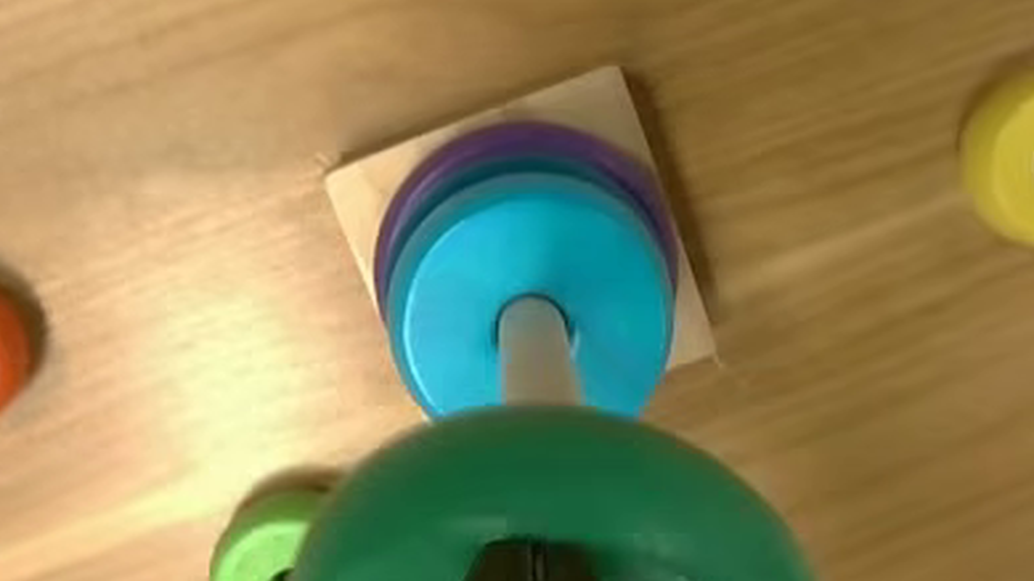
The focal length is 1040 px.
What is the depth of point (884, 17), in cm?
29.0
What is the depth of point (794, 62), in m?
0.29
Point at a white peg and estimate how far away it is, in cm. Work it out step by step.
Position in the image: (534, 356)
Edge pixels: (499, 350), (571, 350)
Apparent size = 571 − 499 = 72 px
True size ≈ 1.4 cm
Depth = focal length × true size / apparent size = 1040 × 1.4 / 72 = 20.2 cm
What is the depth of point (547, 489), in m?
0.10
